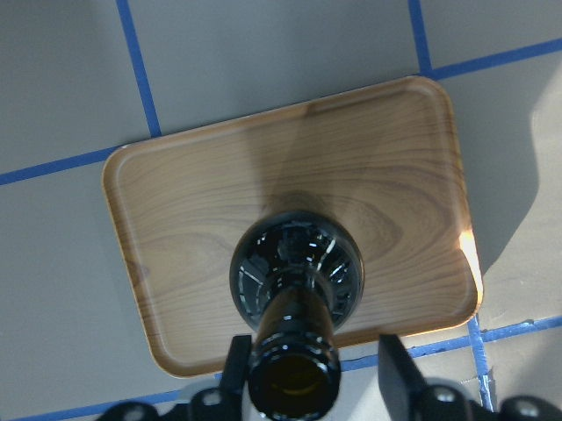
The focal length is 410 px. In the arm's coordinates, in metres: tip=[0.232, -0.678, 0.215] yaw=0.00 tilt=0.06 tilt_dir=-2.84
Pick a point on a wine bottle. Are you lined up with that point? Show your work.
Wine bottle: at (295, 273)
Where the gripper would land: (311, 245)
Offset right in the picture ≈ -0.008 m
Offset up in the picture ≈ 0.028 m, after correcting for the viewing angle (in raw pixels, the point is below the landing spot)
Picture right, in the arm's axes = (cos(yaw), sin(yaw)) = (cos(0.00), sin(0.00)) = (1.000, 0.000)
Picture up, in the arm's axes = (-sin(yaw), cos(yaw)) = (0.000, 1.000)
Move = offset right * picture right + offset up * picture up = -0.008 * (1.000, 0.000) + 0.028 * (0.000, 1.000) = (-0.008, 0.028) m
Target = tip + move = (0.232, -0.678) + (-0.008, 0.028) = (0.224, -0.650) m
Distance to move = sqrt((-0.008)^2 + 0.028^2) = 0.029 m
Lined up (within 0.02 m)? 0.029 >= 0.02, so no
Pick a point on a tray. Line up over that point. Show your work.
Tray: at (203, 203)
Where the gripper would land: (311, 245)
Offset right in the picture ≈ -0.097 m
Offset up in the picture ≈ 0.041 m
Picture right, in the arm's axes = (cos(yaw), sin(yaw)) = (cos(0.00), sin(0.00)) = (1.000, 0.000)
Picture up, in the arm's axes = (-sin(yaw), cos(yaw)) = (0.000, 1.000)
Move = offset right * picture right + offset up * picture up = -0.097 * (1.000, 0.000) + 0.041 * (0.000, 1.000) = (-0.097, 0.041) m
Target = tip + move = (0.232, -0.678) + (-0.097, 0.041) = (0.135, -0.637) m
Distance to move = sqrt((-0.097)^2 + 0.041^2) = 0.105 m
Lined up already (within 0.02 m)? 0.105 >= 0.02, so no
